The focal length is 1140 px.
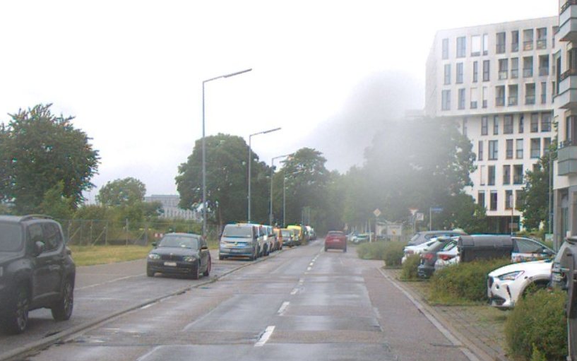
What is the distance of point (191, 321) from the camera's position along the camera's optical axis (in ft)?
69.0

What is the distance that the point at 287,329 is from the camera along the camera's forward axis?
63.1 feet

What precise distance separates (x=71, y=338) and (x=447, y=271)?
11554 millimetres

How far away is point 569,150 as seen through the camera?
161 ft

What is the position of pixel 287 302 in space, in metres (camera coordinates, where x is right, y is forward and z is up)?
(-0.03, 26.78, -2.75)

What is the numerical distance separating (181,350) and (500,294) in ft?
23.4

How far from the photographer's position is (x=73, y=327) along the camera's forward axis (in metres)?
19.4

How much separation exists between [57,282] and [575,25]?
3311cm

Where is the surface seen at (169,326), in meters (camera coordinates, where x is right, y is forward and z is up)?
(-2.09, 20.21, -2.45)

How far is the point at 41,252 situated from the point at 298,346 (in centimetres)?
440

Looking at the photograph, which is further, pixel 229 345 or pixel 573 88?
pixel 573 88

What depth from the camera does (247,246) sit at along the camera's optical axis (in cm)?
6248

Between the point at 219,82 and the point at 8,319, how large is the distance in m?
39.0

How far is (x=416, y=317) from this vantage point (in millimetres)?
23596

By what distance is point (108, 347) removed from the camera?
55.1 feet

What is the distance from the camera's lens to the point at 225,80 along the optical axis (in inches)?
2169

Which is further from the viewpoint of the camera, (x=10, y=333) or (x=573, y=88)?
(x=573, y=88)

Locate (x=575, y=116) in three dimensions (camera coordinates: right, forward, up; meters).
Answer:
(12.44, 48.87, 2.68)

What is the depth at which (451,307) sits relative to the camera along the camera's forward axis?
25372mm

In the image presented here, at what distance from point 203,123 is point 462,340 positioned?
3755 cm
